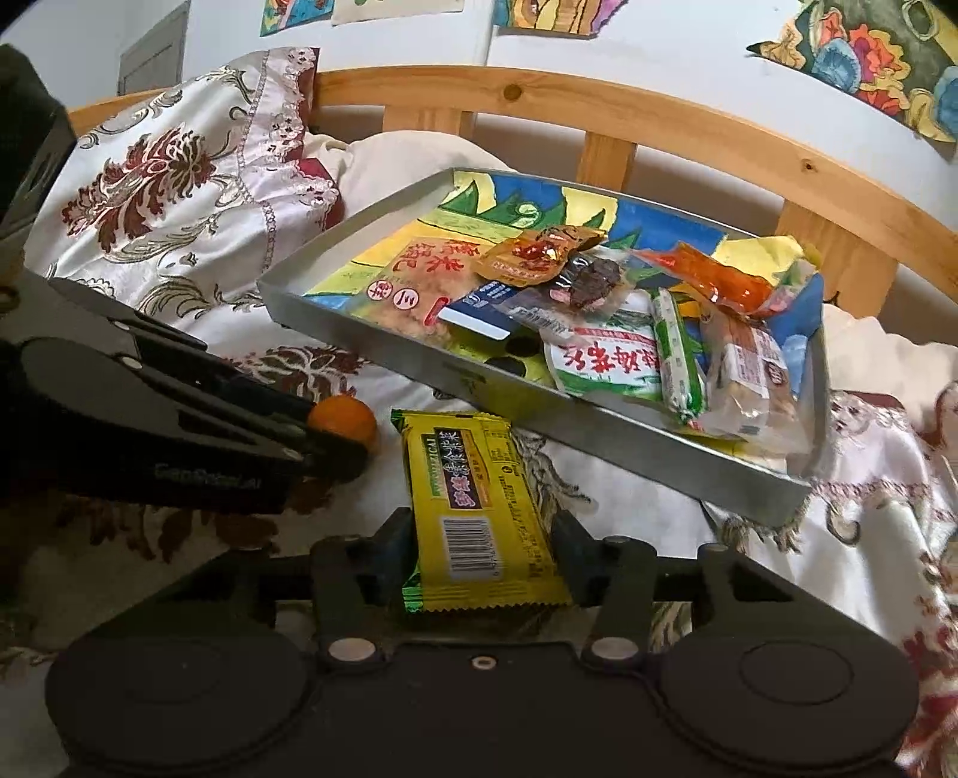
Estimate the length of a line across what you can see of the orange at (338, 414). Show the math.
Physical size: about 3.2 cm
Edge pixels: (314, 405), (378, 431)
Apparent size = sqrt((378 - 314)^2 + (431 - 405)^2) = 69 px
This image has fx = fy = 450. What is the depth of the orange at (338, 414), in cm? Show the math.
Depth = focal length * physical size / apparent size = 450 * 3.2 / 69 = 20.9 cm
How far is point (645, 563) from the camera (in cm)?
8.6
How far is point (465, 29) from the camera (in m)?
0.401
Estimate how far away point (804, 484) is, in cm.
14.7
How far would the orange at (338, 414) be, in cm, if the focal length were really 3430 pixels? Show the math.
Depth = focal length * physical size / apparent size = 3430 * 3.2 / 69 = 159.1 cm
